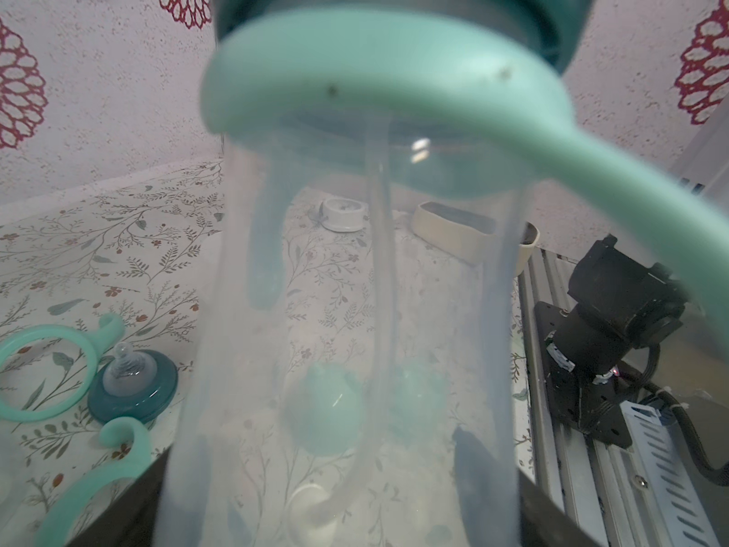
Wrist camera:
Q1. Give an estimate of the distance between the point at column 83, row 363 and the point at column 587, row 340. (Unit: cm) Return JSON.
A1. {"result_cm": 51.1}

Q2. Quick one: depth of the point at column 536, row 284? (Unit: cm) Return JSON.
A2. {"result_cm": 52.7}

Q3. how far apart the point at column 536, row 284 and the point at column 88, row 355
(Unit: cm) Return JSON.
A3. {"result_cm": 59.4}

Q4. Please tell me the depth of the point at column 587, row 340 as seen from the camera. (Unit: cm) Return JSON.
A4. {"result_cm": 35.6}

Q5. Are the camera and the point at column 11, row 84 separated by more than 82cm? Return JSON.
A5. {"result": false}

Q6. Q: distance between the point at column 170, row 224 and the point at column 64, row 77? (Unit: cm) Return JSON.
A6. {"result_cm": 26.5}

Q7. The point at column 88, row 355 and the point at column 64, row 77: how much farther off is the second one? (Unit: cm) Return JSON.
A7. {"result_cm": 17.7}

